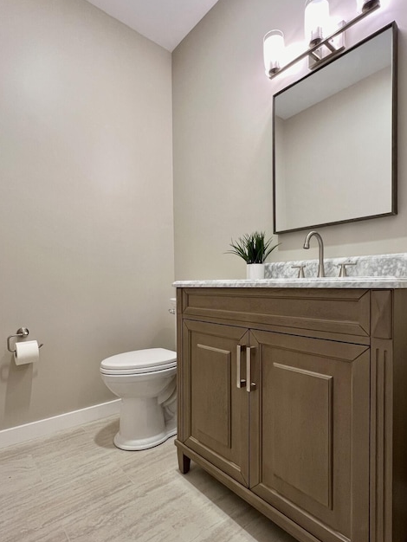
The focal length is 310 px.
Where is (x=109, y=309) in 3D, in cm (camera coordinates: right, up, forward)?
(-62, -27, 209)

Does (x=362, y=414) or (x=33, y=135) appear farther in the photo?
(x=33, y=135)

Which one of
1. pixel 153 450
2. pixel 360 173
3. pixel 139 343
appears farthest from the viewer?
pixel 139 343

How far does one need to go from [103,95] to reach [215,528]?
2.42m

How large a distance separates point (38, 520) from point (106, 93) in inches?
91.5

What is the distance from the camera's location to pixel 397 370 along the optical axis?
699 mm

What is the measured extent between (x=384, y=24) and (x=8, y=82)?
1838mm

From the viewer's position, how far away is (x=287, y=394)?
2.95ft

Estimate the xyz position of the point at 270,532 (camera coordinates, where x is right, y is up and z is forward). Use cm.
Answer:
(23, -91, 101)

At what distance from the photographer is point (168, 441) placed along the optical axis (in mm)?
1677

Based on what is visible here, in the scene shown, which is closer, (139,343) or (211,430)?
(211,430)

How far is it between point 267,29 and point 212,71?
46cm

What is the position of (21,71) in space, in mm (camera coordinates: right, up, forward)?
(-999, 1091, 1843)

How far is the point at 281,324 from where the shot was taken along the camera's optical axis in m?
0.93

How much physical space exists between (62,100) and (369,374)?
85.6 inches

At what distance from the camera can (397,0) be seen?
1.21 meters

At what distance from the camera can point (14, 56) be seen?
183cm

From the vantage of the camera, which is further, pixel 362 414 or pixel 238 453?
pixel 238 453

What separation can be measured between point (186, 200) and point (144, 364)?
1.25 m

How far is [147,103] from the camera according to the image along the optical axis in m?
2.36

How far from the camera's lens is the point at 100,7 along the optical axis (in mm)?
2145

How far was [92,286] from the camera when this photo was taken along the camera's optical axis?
204 centimetres

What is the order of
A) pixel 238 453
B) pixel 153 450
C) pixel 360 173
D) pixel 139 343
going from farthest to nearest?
pixel 139 343, pixel 153 450, pixel 360 173, pixel 238 453
